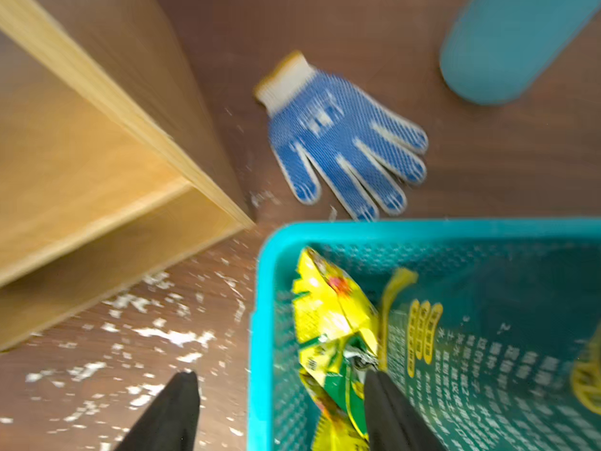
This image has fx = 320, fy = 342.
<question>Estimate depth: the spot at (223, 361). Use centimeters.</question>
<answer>around 33.5 cm</answer>
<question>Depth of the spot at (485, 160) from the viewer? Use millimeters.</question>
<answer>around 364 mm</answer>
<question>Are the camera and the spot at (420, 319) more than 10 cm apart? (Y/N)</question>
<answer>Y</answer>
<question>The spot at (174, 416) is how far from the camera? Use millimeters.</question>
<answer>around 85 mm</answer>
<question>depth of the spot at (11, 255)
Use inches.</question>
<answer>around 7.3 in</answer>
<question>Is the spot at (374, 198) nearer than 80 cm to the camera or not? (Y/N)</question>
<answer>Y</answer>
